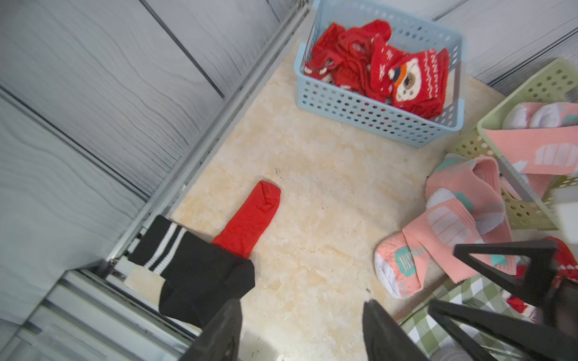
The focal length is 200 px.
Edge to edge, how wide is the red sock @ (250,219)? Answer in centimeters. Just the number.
5
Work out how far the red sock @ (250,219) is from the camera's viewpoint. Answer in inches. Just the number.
13
